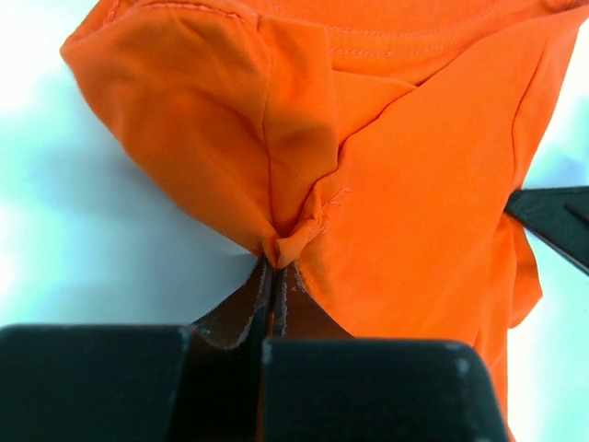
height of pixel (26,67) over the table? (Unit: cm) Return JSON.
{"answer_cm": 0.0}
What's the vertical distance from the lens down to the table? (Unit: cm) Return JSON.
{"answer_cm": 12.9}
